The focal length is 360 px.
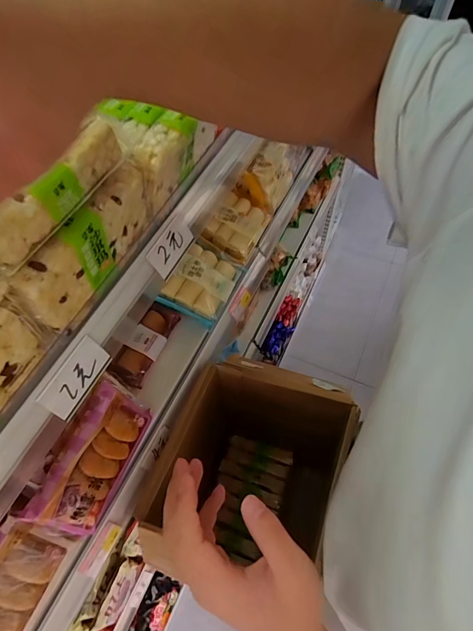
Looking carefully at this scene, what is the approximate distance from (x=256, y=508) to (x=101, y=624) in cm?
64.0

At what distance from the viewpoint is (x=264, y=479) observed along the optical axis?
29.15 inches

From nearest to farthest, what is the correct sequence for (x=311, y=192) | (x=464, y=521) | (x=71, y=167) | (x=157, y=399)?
(x=464, y=521) < (x=71, y=167) < (x=157, y=399) < (x=311, y=192)

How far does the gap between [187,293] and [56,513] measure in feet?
1.252

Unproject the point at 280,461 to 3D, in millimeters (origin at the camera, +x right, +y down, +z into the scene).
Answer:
(95, 323, 768)

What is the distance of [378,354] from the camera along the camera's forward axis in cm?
169.4

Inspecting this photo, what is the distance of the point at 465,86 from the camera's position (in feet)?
0.822

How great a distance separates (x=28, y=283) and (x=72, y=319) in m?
0.061

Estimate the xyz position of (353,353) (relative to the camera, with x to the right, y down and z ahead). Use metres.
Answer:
(0.552, 0.186, 1.710)

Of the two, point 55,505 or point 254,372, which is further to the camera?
point 254,372

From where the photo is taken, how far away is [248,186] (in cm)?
77.1

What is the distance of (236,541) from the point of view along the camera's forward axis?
681mm

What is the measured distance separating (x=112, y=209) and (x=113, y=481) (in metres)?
0.391

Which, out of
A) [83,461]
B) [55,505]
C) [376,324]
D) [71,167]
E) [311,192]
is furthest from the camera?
[376,324]

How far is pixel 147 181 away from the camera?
0.333 metres

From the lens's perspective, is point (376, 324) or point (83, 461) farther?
point (376, 324)

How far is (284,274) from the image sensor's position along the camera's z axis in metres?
1.225

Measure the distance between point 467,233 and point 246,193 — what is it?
584 mm

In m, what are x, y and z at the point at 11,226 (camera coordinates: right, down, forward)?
(-0.148, -0.057, 0.229)

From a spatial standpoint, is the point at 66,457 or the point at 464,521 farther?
the point at 66,457

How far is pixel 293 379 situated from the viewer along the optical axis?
0.601 meters

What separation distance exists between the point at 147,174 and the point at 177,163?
5.8cm

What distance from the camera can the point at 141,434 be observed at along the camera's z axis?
53.5 cm
